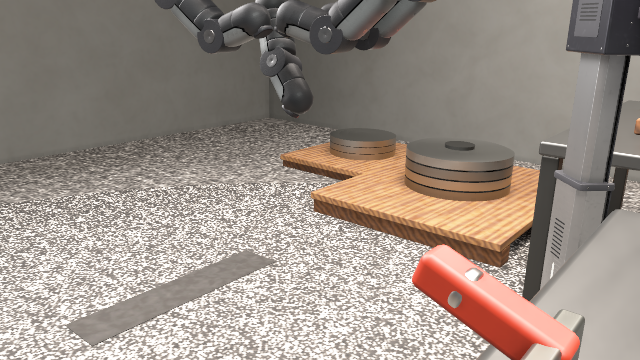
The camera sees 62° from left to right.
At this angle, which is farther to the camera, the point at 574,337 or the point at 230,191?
the point at 230,191

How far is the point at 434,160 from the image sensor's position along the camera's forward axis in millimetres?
3000

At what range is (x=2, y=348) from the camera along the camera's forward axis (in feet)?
5.950

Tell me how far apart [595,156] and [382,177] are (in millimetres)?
2257

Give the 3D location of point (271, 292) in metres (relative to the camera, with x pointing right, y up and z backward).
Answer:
(-0.203, -0.472, -2.218)

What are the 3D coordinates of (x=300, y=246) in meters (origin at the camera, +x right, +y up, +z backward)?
(-0.099, -0.336, -2.676)

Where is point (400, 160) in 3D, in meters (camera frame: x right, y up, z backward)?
(0.606, 0.147, -3.983)

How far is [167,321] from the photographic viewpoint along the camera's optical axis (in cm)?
199.2

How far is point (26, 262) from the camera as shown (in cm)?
245.1

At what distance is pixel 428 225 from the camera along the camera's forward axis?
8.666 feet

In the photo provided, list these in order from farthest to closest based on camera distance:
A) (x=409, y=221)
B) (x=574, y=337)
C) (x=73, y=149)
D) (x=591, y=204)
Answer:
1. (x=73, y=149)
2. (x=409, y=221)
3. (x=591, y=204)
4. (x=574, y=337)

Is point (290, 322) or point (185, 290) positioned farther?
point (185, 290)

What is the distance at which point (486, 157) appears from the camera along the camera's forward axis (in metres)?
2.995

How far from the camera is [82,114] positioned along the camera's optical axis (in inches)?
177.20

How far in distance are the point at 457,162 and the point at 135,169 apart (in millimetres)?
2400

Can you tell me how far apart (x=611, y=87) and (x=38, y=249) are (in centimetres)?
253.4

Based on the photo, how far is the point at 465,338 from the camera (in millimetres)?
1916

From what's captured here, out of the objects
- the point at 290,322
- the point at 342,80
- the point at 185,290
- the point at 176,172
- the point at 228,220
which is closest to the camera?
the point at 290,322

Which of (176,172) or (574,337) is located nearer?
(574,337)

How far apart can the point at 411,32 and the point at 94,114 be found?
2903 mm

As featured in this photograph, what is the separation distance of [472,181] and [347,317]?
1.308m

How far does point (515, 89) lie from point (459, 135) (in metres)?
0.635

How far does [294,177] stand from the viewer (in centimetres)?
385.8
